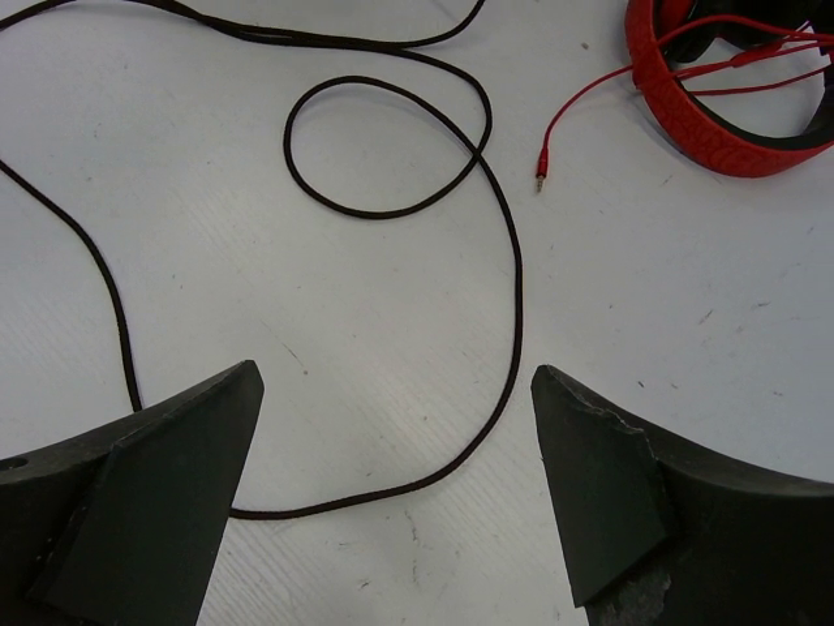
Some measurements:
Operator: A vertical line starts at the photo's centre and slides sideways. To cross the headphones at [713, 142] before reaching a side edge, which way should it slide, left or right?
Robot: right
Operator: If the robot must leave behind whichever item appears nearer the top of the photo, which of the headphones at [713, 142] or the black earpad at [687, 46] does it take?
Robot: the headphones
